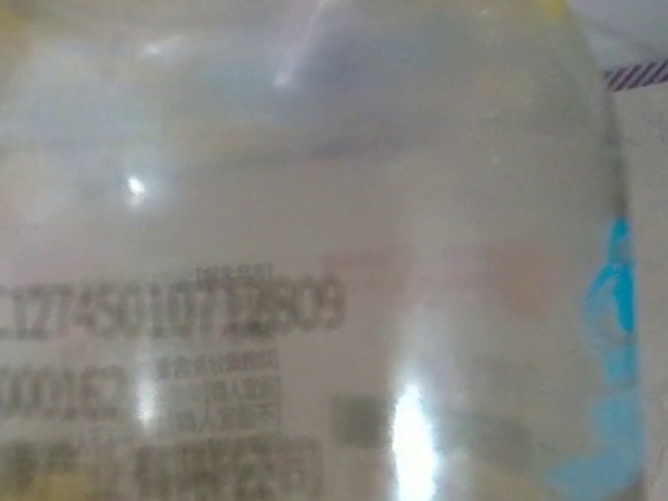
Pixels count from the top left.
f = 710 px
In camera coordinates, the surface at x=622, y=76 has a depth of 681 mm.
The surface at x=74, y=431 has a depth from the camera of 40 mm.
In camera coordinates, the surface at x=413, y=327 has a depth of 44 mm.
